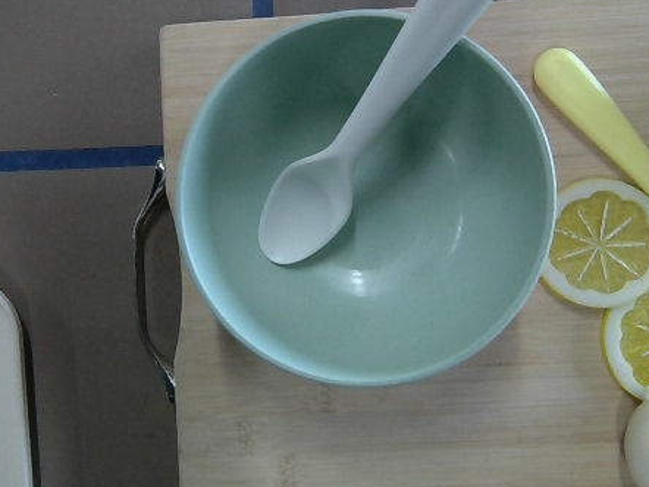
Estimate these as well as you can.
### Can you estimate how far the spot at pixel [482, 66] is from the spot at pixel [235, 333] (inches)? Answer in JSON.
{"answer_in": 5.1}

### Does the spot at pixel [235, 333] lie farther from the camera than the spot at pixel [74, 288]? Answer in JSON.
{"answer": false}

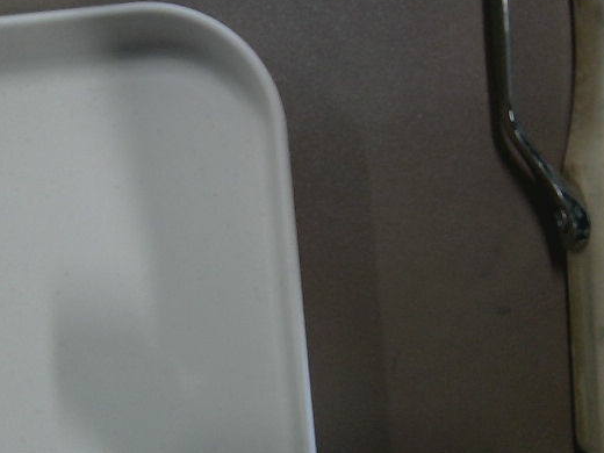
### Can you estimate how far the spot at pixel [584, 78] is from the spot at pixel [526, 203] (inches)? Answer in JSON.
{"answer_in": 1.4}

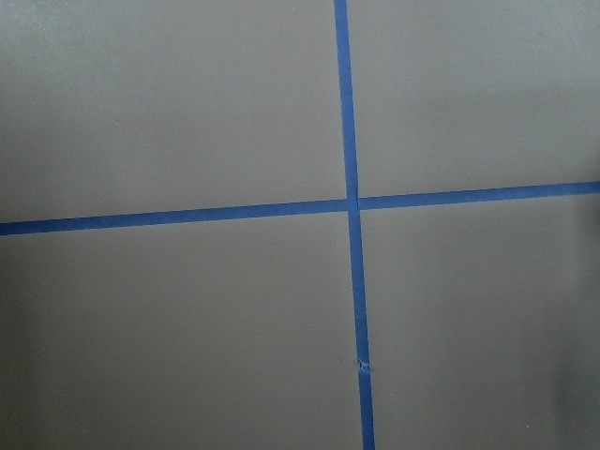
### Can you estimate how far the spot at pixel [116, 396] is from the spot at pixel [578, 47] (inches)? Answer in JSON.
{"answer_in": 18.7}

